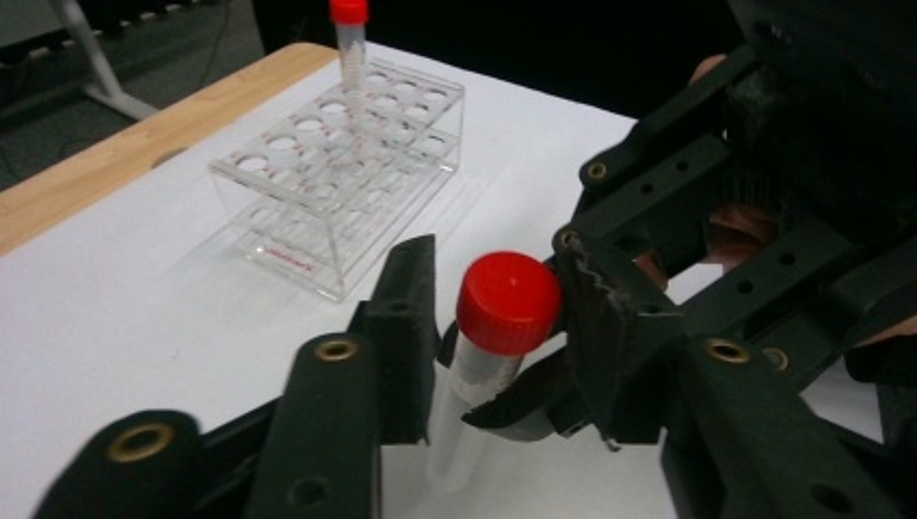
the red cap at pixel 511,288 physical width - 0.8in
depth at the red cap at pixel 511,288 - 3.8in
